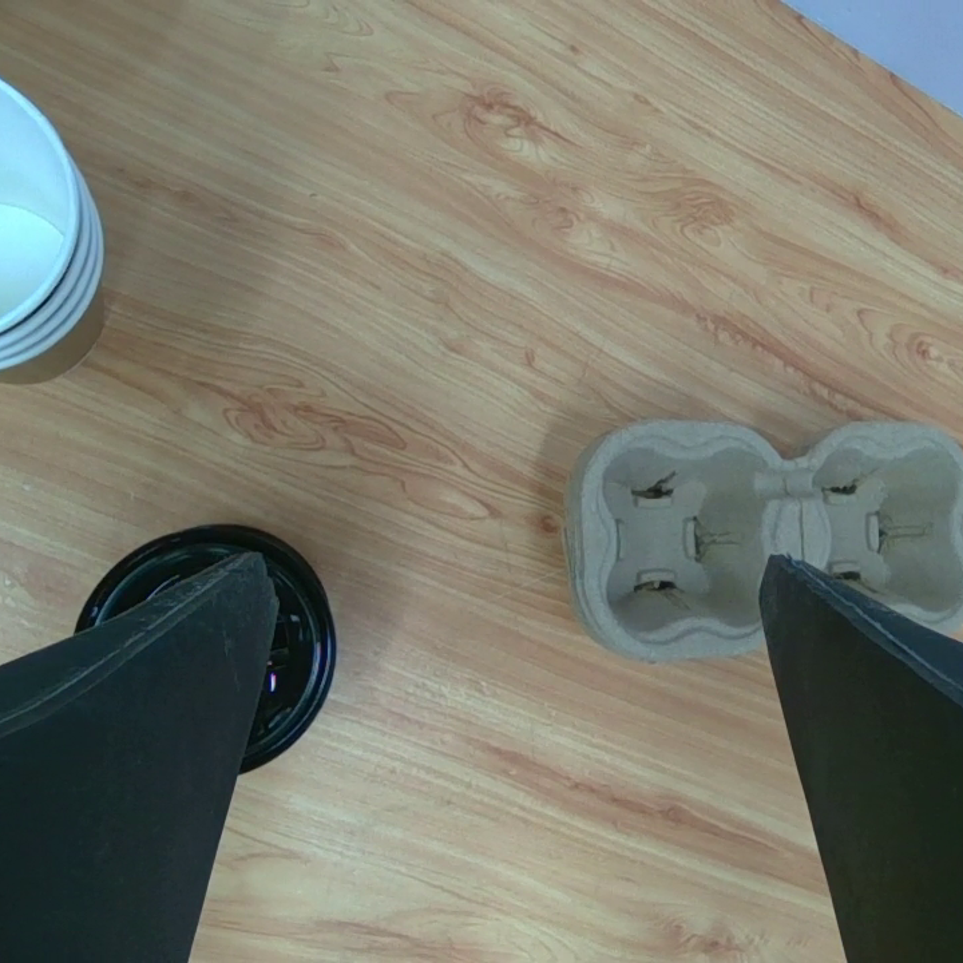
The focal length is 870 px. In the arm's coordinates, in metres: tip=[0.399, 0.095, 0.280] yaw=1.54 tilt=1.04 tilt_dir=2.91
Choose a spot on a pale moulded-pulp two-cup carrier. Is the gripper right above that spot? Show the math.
Pale moulded-pulp two-cup carrier: pixel (773, 531)
Where the gripper would land: (346, 586)
Error right in the image ≈ 0.184 m
Error up in the image ≈ 0.025 m
Image right, in the arm's axes = (cos(yaw), sin(yaw)) = (cos(1.54), sin(1.54)) = (0.031, 1.000)
Image up, in the arm's axes = (-sin(yaw), cos(yaw)) = (-1.000, 0.031)
Move = error right × image right + error up × image up = 0.184 × (0.031, 1.000) + 0.025 × (-1.000, 0.031) = (-0.019, 0.185) m
New position = tip + move = (0.399, 0.095) + (-0.019, 0.185) = (0.380, 0.280) m
Length of the move = √((-0.019)² + 0.185²) = 0.186 m
Lined up (within 0.02 m)? 0.186 ≥ 0.02, so no
